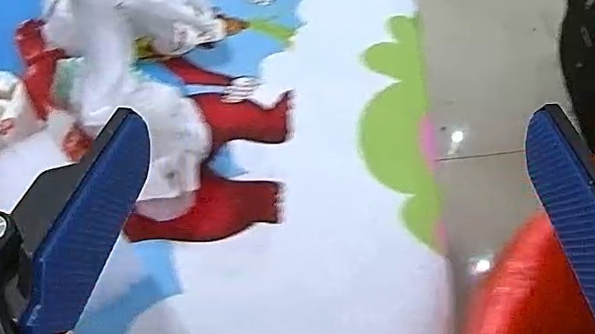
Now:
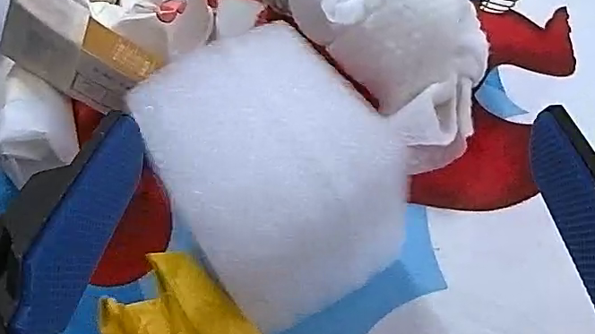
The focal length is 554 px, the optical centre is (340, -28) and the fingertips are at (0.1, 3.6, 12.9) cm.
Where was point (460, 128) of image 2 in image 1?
[184, 187]
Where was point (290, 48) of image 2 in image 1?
[49, 144]
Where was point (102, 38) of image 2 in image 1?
out of view
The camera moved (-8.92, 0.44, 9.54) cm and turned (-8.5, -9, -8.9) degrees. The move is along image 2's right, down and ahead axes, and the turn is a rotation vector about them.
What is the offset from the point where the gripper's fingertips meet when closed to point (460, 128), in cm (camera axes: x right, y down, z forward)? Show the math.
In image 1: (184, 187)
Lens distortion: too large to triangulate
Depth by eye: about 18.0 cm
Right of the camera: about 4.1 cm
Down from the camera: about 5.3 cm
Offset = (right, down, depth) - fingertips = (4.1, 5.3, 18.0) - (0.1, 3.6, 12.9) = (4.0, 1.7, 5.1) cm
Between the fingers? no
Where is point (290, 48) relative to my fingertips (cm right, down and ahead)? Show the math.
In image 1: (49, 144)
Lens distortion: too large to triangulate
Depth by eye: about 14.6 cm
Right of the camera = (x - centre x) * depth / focal length = (290 - 340) * 14.6 / 554 = -1.3 cm
Down from the camera = (y - centre y) * depth / focal length = (48 - (-28)) * 14.6 / 554 = 2.0 cm
Offset = (right, down, depth) - fingertips = (-1.3, 2.0, 14.6) - (0.1, 3.6, 12.9) = (-1.4, -1.6, 1.7) cm
Between the fingers? no
